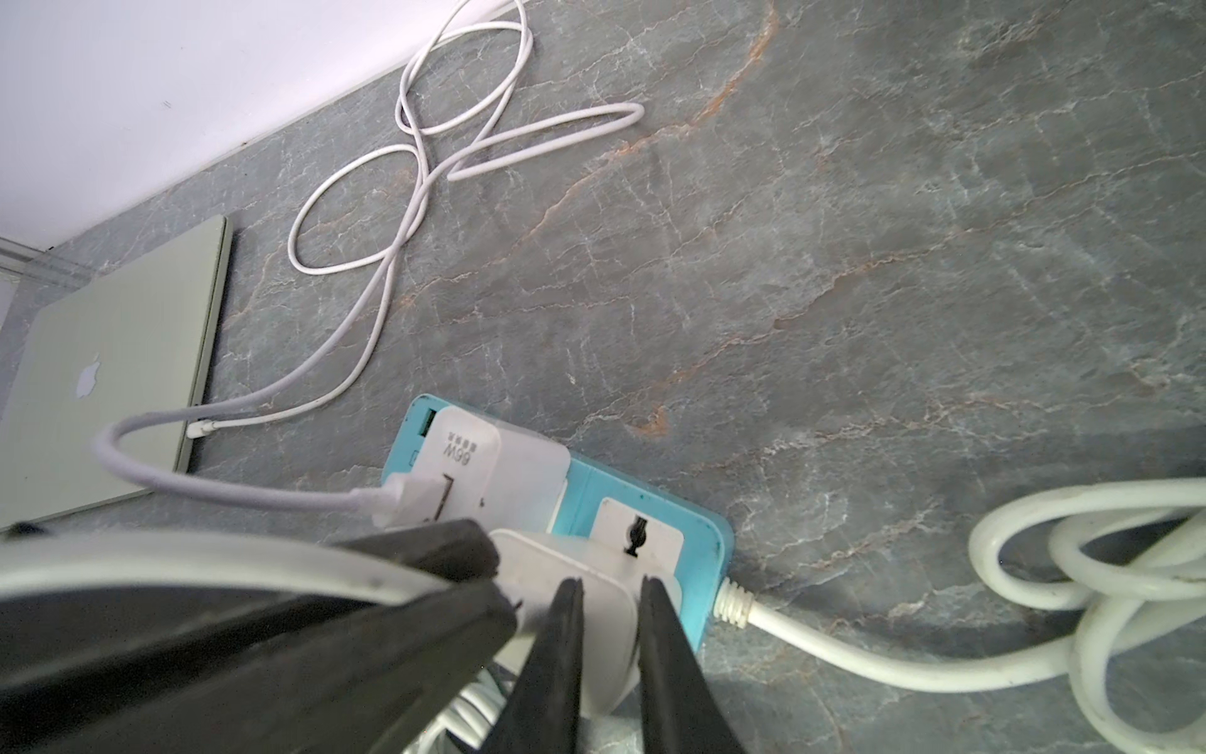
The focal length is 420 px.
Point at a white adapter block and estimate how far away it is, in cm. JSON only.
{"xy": [504, 469], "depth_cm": 13.8}
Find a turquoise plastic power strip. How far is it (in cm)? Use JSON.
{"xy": [592, 482], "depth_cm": 15.7}
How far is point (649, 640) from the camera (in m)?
0.075
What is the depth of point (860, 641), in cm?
14.8
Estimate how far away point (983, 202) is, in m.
0.169
